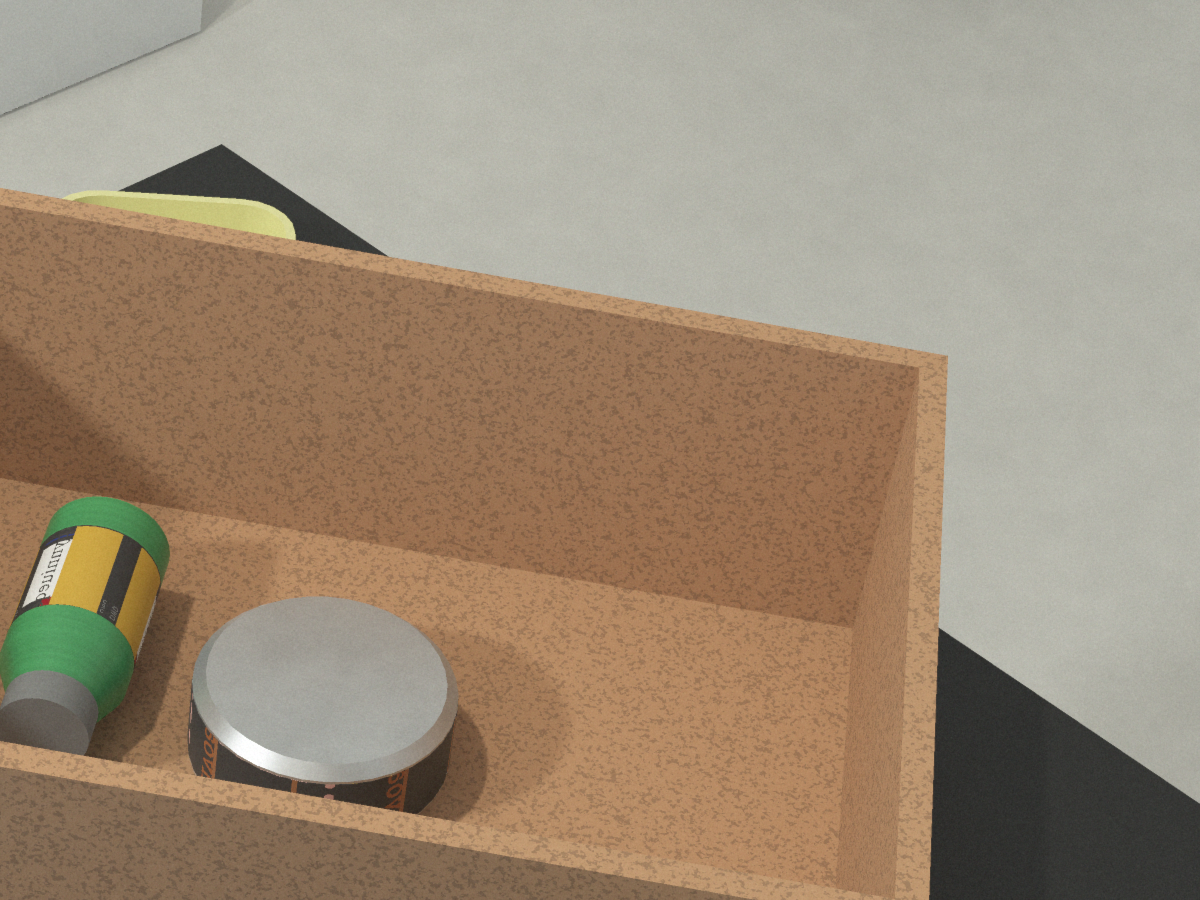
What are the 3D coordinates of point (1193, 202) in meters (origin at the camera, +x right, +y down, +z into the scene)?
(0.485, -0.202, 2.617)

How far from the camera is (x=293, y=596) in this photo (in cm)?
109.9

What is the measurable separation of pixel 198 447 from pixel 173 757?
12.5 centimetres

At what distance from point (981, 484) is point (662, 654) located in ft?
3.985

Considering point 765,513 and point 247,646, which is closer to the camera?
point 247,646

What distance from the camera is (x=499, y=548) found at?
1.121 meters

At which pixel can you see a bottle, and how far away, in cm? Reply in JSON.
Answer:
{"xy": [80, 623], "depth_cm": 101.3}

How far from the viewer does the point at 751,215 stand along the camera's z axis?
2.513 m

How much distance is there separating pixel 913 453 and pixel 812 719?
0.114m

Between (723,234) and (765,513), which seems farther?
(723,234)

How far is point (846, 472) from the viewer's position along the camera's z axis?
1084 millimetres

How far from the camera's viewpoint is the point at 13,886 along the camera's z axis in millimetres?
885

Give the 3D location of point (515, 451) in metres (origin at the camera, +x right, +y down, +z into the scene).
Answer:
(-0.029, 0.001, 1.093)

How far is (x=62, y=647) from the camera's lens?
3.306 feet

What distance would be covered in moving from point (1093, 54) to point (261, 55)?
0.727 meters

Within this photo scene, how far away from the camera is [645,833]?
103.5 cm

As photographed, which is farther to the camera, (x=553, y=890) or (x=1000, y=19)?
(x=1000, y=19)

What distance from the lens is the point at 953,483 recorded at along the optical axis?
7.500ft
